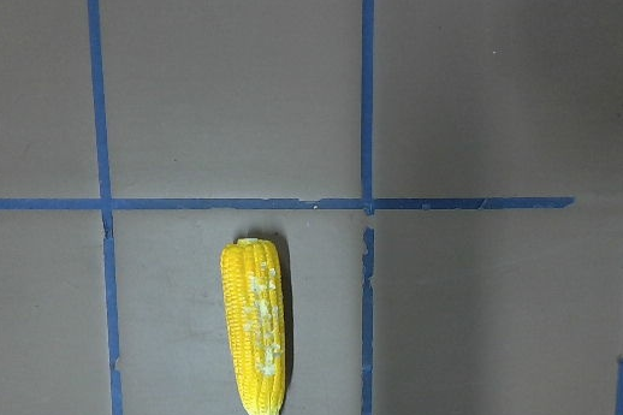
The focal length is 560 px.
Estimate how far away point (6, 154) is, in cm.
50.5
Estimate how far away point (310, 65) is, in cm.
48.7
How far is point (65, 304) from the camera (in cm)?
52.5
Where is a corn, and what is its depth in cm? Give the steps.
Position in the image: (251, 283)
Edges: (229, 341), (284, 335)
Size in pixels = sqrt((284 - 229)**2 + (341 - 335)**2) = 55 px
Physical size ~ 4.8 cm
Depth = focal length * physical size / size in pixels = 560 * 4.8 / 55 = 48.9 cm
